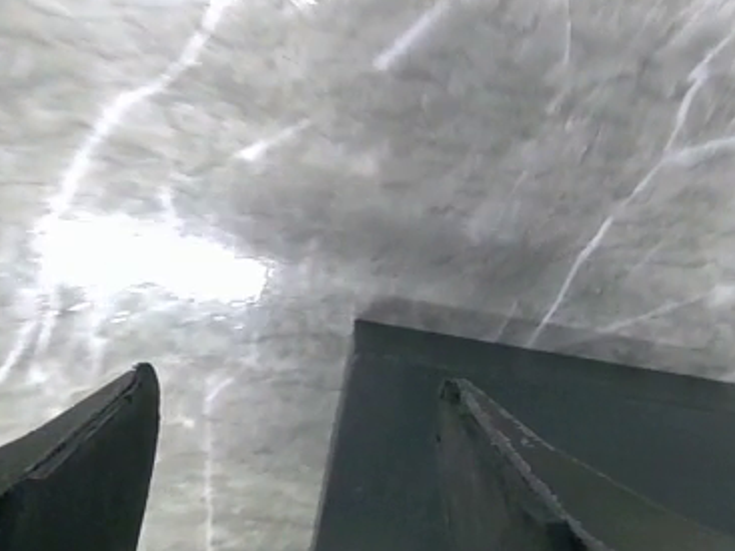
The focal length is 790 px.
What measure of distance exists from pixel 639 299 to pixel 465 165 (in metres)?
0.066

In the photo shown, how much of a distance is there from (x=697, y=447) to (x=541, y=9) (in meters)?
0.127

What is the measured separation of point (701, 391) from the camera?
230 millimetres

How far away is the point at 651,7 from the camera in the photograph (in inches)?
8.24

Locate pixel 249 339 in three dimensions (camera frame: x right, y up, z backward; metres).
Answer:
(-0.036, -0.019, -0.236)

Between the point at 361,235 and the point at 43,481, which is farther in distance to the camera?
the point at 361,235

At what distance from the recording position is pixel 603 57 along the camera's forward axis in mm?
213

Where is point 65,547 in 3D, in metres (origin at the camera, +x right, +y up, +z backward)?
(-0.039, -0.035, -0.097)

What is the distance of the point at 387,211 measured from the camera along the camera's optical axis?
0.737 ft

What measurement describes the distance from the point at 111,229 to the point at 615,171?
144 millimetres

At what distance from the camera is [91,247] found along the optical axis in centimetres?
22.6

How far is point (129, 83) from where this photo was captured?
0.213 m

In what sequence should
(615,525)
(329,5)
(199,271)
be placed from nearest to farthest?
(615,525)
(329,5)
(199,271)

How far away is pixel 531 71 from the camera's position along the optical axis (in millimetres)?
214

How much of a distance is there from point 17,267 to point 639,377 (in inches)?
7.33

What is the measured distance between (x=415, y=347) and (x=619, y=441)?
6.2 cm

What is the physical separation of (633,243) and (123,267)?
0.148 meters

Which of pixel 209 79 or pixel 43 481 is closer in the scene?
pixel 43 481

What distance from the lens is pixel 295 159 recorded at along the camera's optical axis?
8.64 inches

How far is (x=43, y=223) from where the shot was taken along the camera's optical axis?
0.224m

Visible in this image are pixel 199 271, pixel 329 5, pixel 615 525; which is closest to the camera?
pixel 615 525

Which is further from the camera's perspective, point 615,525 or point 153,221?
point 153,221

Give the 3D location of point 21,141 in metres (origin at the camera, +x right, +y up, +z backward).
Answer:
(-0.098, 0.038, -0.217)
